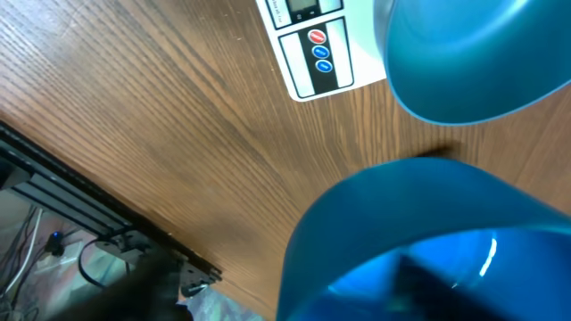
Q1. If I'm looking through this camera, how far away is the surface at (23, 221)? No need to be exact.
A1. 1191mm.

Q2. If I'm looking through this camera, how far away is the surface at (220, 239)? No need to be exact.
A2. 490mm.

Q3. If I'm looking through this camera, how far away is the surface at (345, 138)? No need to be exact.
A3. 360mm.

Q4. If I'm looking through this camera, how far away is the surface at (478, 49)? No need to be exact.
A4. 237mm.

